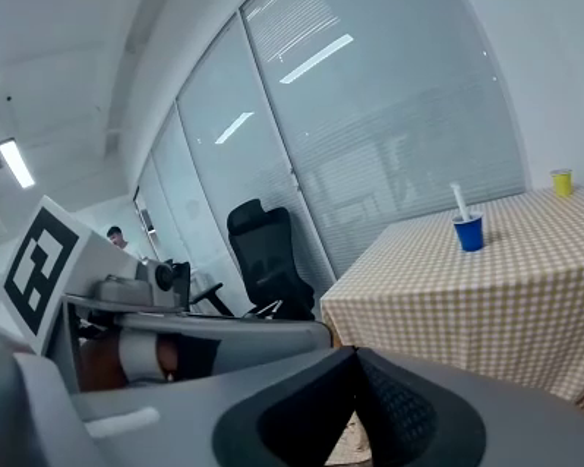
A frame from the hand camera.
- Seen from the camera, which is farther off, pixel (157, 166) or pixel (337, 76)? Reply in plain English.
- Probably pixel (157, 166).
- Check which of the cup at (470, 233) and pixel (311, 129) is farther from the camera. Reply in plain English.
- Looks like pixel (311, 129).
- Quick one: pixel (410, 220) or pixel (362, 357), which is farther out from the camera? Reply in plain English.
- That would be pixel (410, 220).
